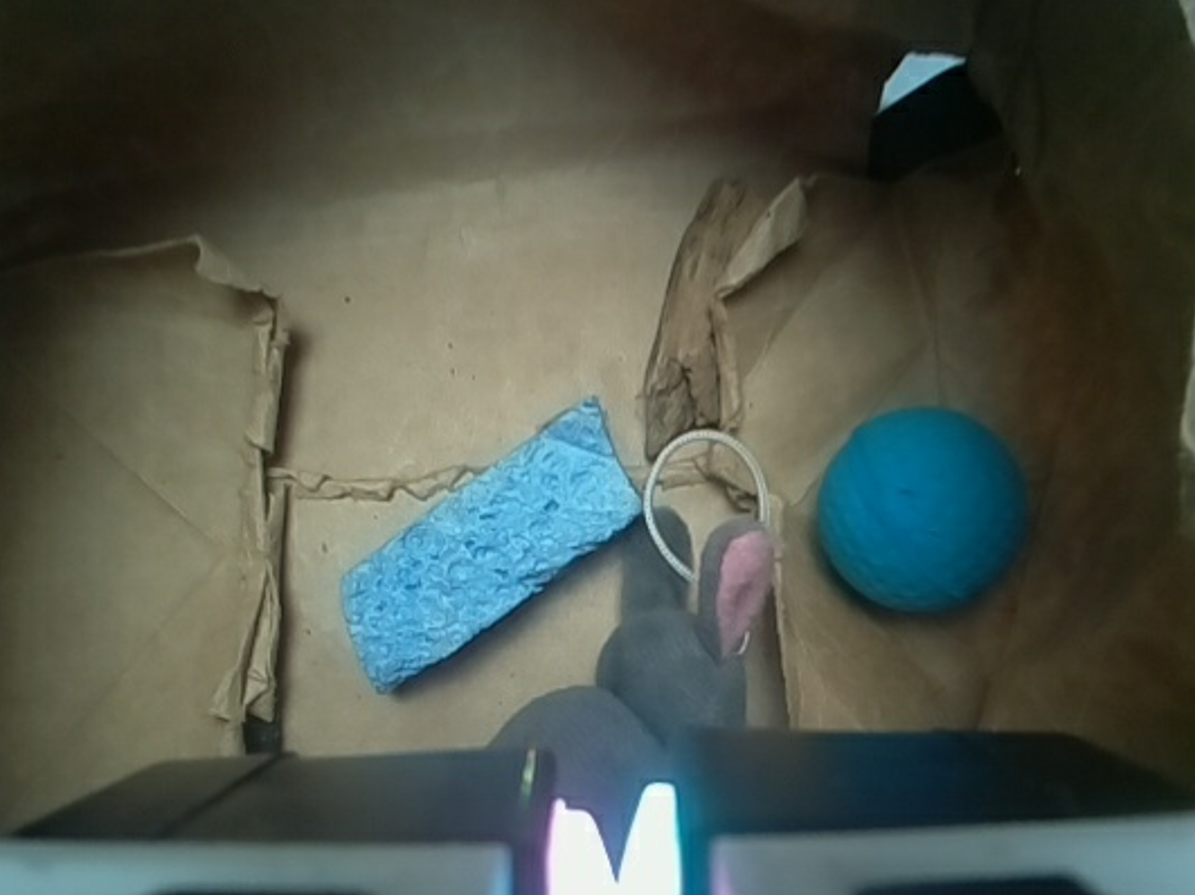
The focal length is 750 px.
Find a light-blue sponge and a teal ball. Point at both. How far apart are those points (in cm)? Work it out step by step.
Light-blue sponge: pixel (491, 570), depth ≈ 15.3 cm
Teal ball: pixel (921, 504), depth ≈ 14.0 cm
Gap across the image ≈ 8.4 cm
Depth gap = 15.3 - 14.0 = 1.3 cm
Total distance = √(gap across the image² + depth gap²) = √(8.4² + 1.3²) = 8.5 cm
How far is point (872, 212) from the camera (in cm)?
17.2
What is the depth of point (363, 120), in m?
0.17
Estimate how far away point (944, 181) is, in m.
0.16
